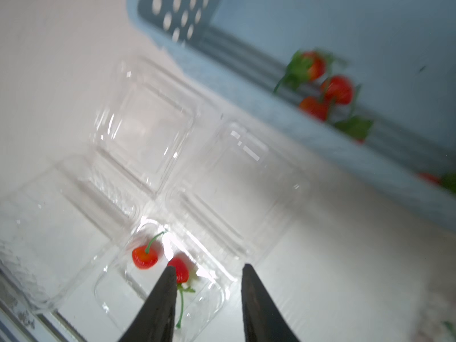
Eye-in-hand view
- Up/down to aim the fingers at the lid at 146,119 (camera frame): up
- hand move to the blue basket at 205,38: right 0 inches, up 4 inches and forward 7 inches
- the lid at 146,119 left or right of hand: left
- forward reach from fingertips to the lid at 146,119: 6 inches
